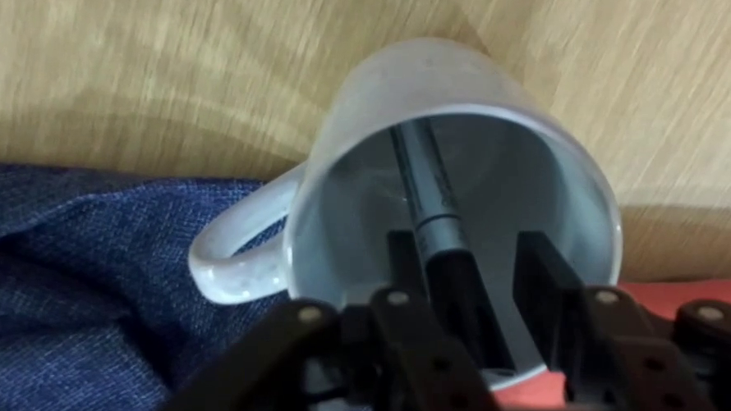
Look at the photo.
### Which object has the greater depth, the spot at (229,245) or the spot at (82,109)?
The spot at (82,109).

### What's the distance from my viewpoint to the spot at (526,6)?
Looks like 25.3 centimeters.

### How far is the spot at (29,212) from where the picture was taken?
The depth is 24.5 centimeters.

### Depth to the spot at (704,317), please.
Somewhere near 11.9 centimeters.

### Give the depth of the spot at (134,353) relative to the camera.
The depth is 27.9 centimeters.

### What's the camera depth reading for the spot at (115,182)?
It's about 25.5 centimeters away.

